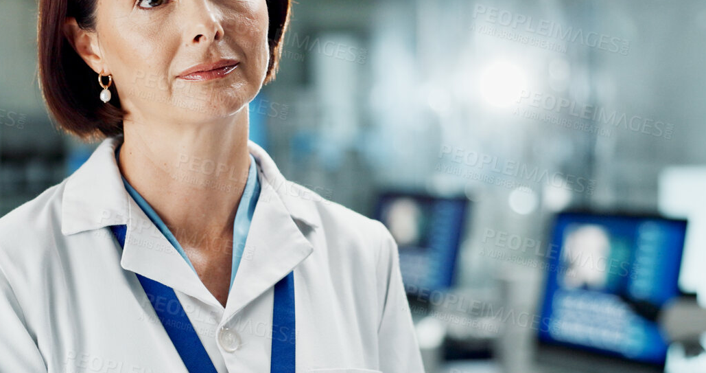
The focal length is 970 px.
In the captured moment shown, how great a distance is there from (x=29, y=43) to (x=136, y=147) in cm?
673

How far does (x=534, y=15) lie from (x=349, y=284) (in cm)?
431

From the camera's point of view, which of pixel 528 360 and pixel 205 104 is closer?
pixel 205 104

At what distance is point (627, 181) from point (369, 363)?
3.53 meters

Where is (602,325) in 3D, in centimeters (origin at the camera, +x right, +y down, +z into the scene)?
(79, 44, 316)

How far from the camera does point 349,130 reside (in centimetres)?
673

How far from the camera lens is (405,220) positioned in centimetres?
427

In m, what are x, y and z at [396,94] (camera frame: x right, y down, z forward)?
(0.29, -0.63, 6.66)

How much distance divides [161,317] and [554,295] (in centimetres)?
239

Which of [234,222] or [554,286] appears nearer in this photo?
[234,222]

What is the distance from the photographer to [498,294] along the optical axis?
3973mm

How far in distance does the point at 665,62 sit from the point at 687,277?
106 cm

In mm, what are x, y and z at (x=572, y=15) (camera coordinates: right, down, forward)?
(1105, -867, 5066)

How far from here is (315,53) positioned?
22.3 feet

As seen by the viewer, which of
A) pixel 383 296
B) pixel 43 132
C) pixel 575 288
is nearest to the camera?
pixel 383 296

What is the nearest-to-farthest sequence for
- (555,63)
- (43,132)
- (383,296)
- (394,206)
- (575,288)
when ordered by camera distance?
(383,296), (575,288), (394,206), (555,63), (43,132)

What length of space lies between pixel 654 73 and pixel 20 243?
3.81m

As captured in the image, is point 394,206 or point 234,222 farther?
point 394,206

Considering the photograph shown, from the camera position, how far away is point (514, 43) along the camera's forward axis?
219 inches

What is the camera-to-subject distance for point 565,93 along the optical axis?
5.13m

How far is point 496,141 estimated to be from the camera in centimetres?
565

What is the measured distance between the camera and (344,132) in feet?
22.0

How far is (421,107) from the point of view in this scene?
21.1 ft
